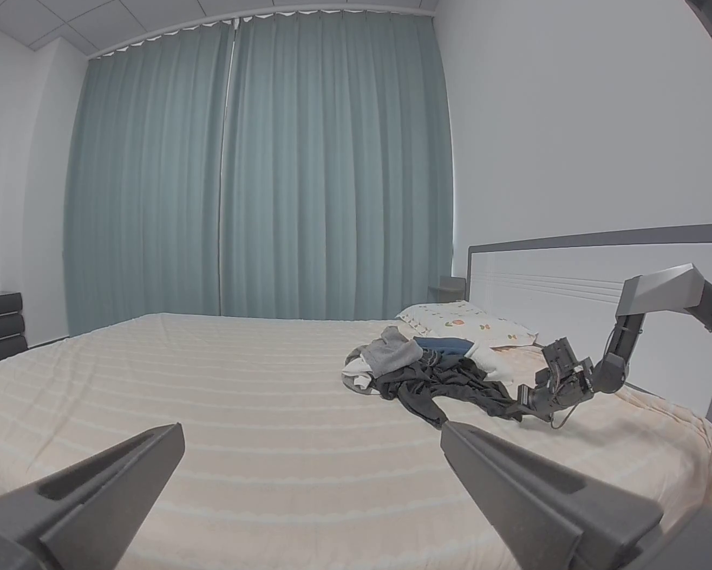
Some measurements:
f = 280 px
Operator: Which one is closer up, pixel (x=208, y=317) or pixel (x=254, y=164)? Answer in a sentence.
Robot: Of pixel (x=208, y=317) and pixel (x=254, y=164), the one in front from the camera's view is pixel (x=208, y=317).
Operator: distance camera pixel (x=176, y=252)
In centimeters, please. Answer in a sentence.
Robot: Pixel (x=176, y=252) is at a depth of 184 cm.
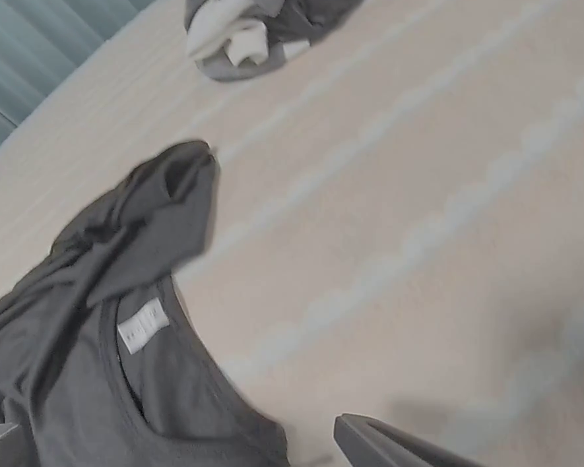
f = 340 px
Operator: Which one is closer up, pixel (x=371, y=153) or pixel (x=161, y=72)? Answer in a sentence.
Robot: Of pixel (x=371, y=153) and pixel (x=161, y=72), the one in front from the camera's view is pixel (x=371, y=153).
Operator: distance camera pixel (x=39, y=355)
In centimeters, please. Answer in a sentence.
Robot: Pixel (x=39, y=355) is at a depth of 19 cm.
